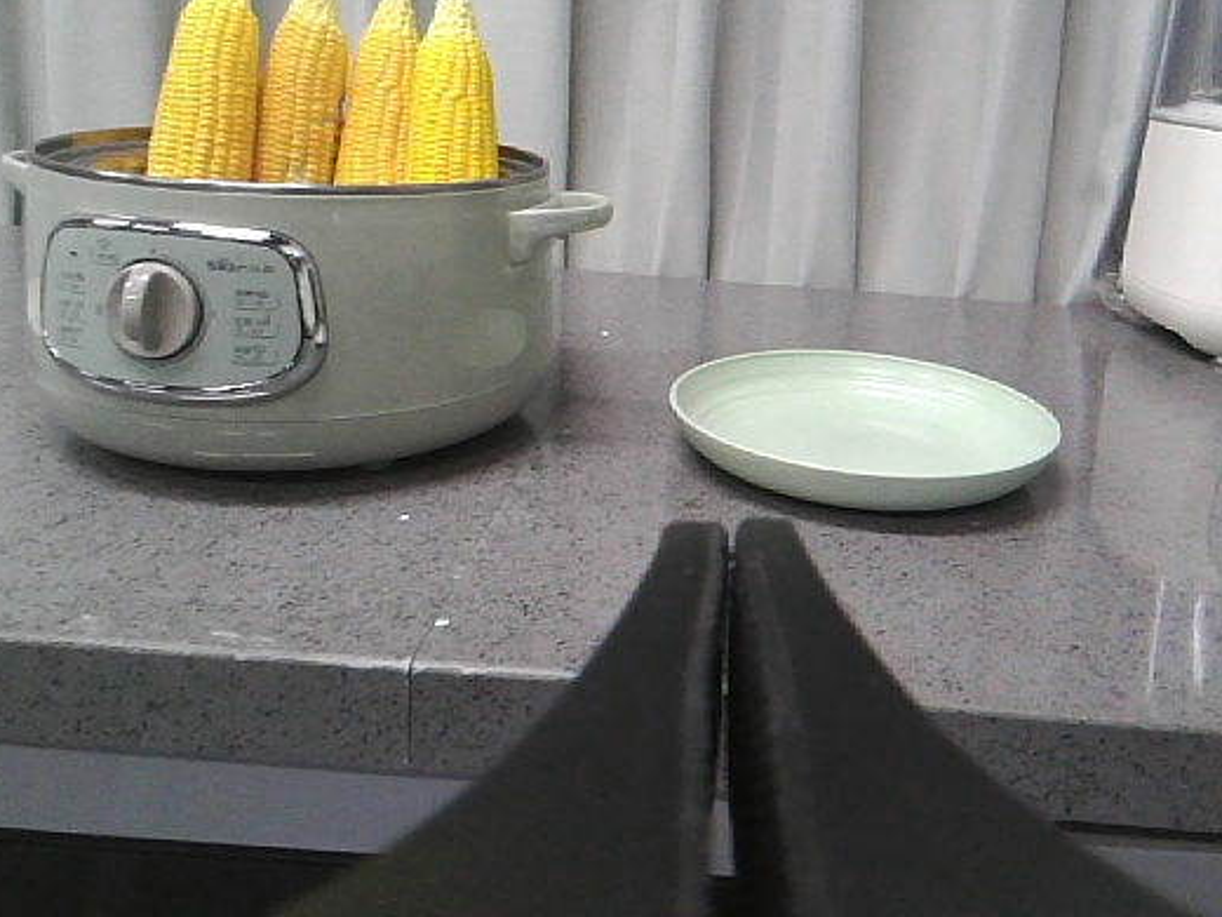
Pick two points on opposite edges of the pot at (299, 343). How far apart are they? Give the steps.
Real size ≈ 12.3 cm
Endpoints: (294, 470), (307, 185)
Size in the image = √((307 - 294)² + (470 - 185)²) = 285 px
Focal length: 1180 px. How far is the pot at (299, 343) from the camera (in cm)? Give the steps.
Depth = focal length × real size / size in the image = 1180 × 12.3 / 285 = 50.9 cm
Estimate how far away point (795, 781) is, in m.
0.074
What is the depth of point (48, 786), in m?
0.418
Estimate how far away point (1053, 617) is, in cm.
45.6
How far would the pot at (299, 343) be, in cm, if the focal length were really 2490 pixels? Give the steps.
Depth = focal length × real size / size in the image = 2490 × 12.3 / 285 = 107.5 cm
